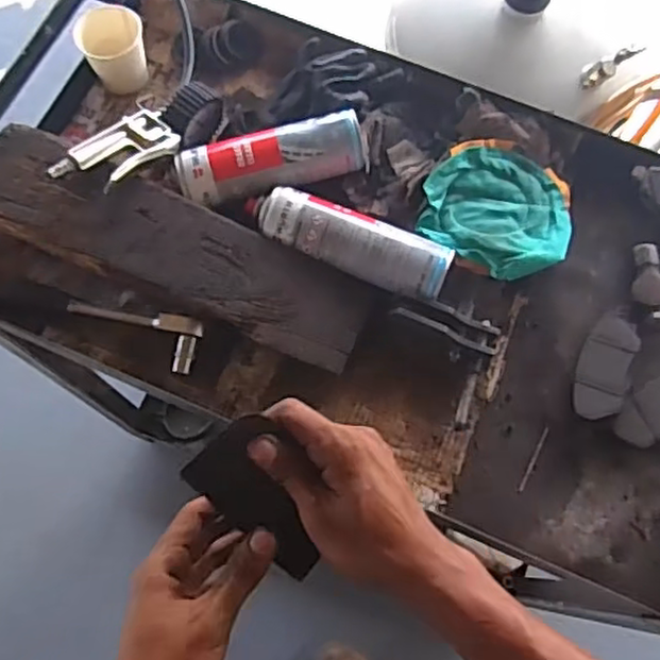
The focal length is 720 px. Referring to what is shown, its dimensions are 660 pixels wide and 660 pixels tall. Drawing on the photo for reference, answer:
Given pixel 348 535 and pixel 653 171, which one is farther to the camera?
pixel 653 171

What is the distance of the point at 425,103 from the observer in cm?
81.9

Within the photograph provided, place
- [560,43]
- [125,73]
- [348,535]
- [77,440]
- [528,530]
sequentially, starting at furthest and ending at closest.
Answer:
[77,440] → [560,43] → [125,73] → [528,530] → [348,535]

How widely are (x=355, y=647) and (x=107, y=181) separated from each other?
1023 millimetres

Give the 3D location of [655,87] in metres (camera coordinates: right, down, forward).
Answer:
(0.468, -0.348, 1.008)

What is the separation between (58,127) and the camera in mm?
829

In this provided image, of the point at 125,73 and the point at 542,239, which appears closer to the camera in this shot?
the point at 542,239

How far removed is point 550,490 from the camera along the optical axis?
2.318 ft

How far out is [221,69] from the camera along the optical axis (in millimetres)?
851

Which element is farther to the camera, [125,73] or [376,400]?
[125,73]

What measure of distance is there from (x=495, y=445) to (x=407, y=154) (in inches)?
13.07

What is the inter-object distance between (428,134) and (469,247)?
160mm

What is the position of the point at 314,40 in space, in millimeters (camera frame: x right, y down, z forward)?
(-19, -340, 836)

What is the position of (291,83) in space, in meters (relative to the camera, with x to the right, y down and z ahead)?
(-0.045, -0.288, 0.832)

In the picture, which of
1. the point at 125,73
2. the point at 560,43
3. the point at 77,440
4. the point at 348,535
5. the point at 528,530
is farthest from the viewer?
the point at 77,440

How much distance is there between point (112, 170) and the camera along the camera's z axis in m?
0.73

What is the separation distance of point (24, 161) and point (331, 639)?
101.2cm

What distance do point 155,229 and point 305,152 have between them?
173mm

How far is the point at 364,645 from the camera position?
1.38 meters

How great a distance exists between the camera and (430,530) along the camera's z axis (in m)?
0.46

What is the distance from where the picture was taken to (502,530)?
69.3 cm

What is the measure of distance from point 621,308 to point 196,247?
1.457 ft

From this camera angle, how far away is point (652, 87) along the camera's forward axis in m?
1.01
